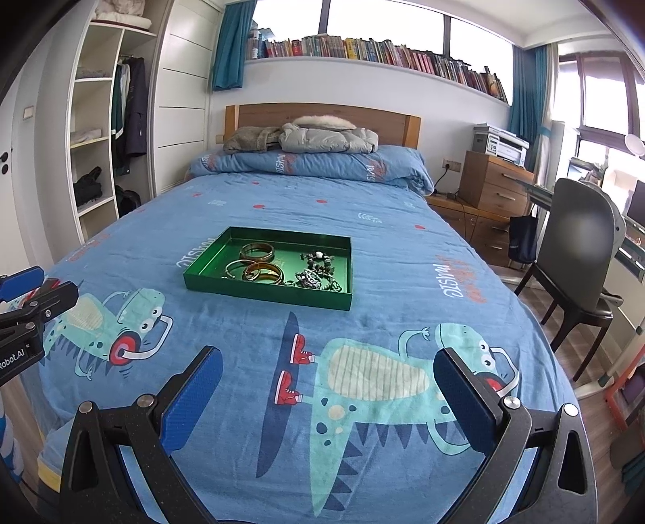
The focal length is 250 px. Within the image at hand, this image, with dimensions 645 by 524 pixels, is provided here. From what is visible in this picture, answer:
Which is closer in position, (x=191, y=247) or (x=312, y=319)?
(x=312, y=319)

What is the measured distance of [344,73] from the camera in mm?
1469

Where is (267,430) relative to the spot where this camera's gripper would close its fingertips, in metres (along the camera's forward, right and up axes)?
(0.100, -0.068, -0.134)

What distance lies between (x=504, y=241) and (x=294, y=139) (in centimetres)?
173.5

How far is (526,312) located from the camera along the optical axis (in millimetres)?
442

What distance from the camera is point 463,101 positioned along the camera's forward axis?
1454 millimetres

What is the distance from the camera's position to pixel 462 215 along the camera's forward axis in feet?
5.159

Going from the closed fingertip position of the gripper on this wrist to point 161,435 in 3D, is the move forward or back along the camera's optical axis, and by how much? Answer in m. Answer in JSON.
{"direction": "back", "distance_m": 0.078}

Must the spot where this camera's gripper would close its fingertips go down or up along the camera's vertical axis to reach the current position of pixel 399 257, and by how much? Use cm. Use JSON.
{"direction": "up", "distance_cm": 8.0}

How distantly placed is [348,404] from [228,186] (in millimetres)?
1147

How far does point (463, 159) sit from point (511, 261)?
0.969 metres

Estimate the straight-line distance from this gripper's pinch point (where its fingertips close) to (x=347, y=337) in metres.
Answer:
0.231

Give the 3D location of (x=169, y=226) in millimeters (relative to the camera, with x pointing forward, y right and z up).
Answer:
(648, -493, 150)

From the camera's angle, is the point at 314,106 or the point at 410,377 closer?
the point at 410,377

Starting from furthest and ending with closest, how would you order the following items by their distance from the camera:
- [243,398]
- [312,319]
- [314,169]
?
1. [314,169]
2. [312,319]
3. [243,398]

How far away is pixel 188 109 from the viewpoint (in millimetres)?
1398

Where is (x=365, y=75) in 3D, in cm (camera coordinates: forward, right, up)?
(146.4, 28.9, 155.9)

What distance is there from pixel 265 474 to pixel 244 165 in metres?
1.565

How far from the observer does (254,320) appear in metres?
0.363

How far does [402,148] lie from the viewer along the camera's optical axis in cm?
153.9

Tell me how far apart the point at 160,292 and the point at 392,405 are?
43.3 cm

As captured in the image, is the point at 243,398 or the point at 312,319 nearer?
the point at 243,398

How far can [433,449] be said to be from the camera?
21.4 cm

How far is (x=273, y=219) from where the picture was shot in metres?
0.732

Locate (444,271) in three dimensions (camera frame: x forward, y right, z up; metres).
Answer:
(0.557, 0.281, 0.010)

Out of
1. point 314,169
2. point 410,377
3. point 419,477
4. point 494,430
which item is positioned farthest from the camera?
point 314,169

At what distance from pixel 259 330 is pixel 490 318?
1.386ft
